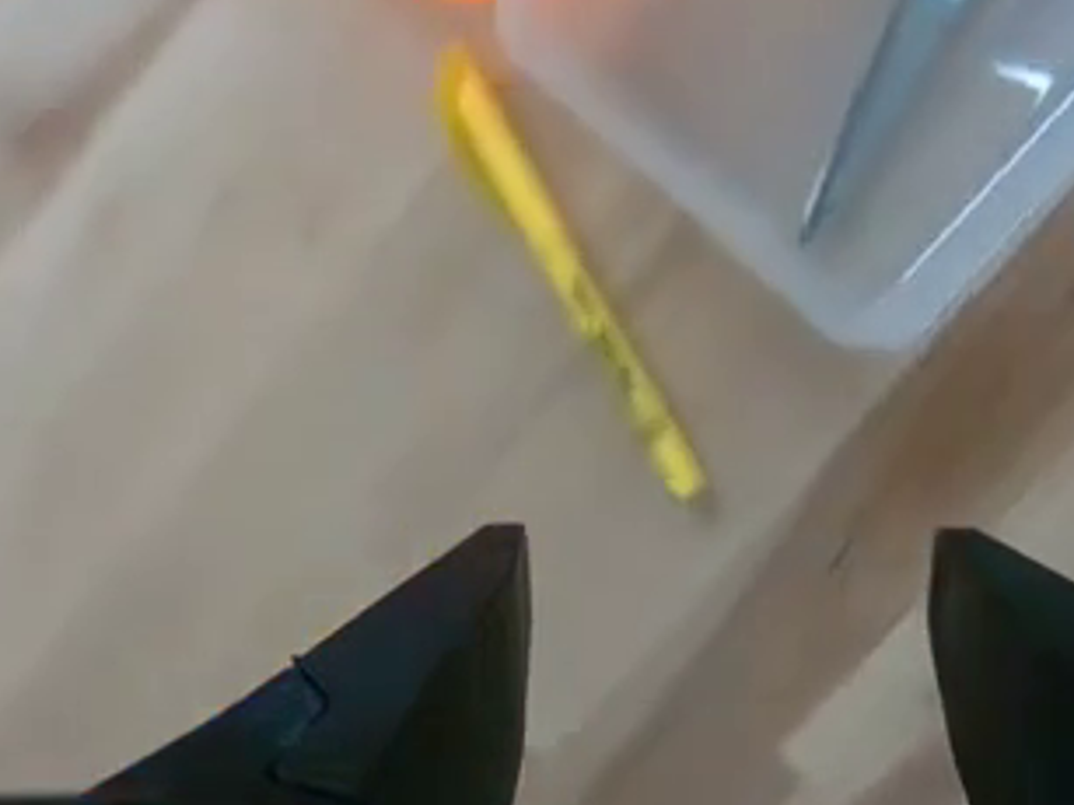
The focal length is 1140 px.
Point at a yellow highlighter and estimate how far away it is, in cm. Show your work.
Position in the image: (491, 155)
Endpoints: (442, 64), (687, 500)
Apparent size = √((687 - 442)² + (500 - 64)²) = 500 px
Actual size ≈ 13.8 cm
Depth = focal length × actual size / apparent size = 1140 × 13.8 / 500 = 31.5 cm
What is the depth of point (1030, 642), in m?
0.08
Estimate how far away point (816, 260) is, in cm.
29.9
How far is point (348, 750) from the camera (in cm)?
6.4
